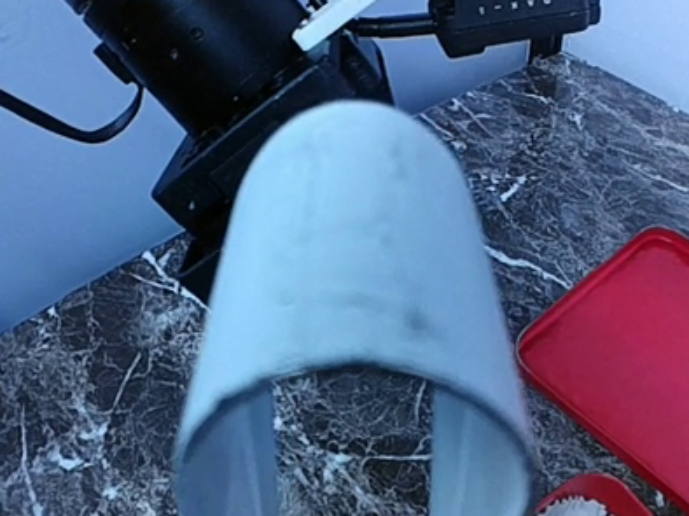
What's the range from the camera to the spot at x=556, y=410?

That's 32.5 centimeters.

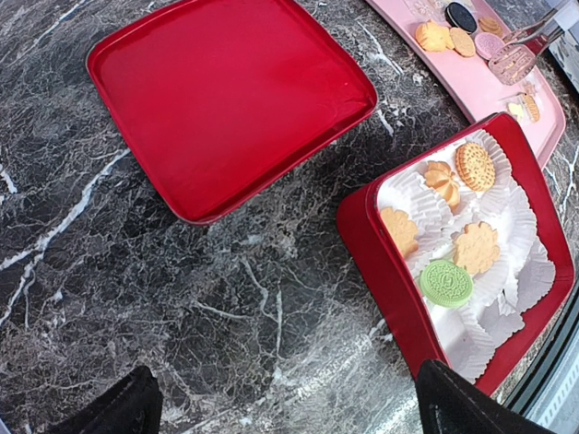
What's the range from the camera to the spot at x=530, y=299?

That's 23.4 centimeters.

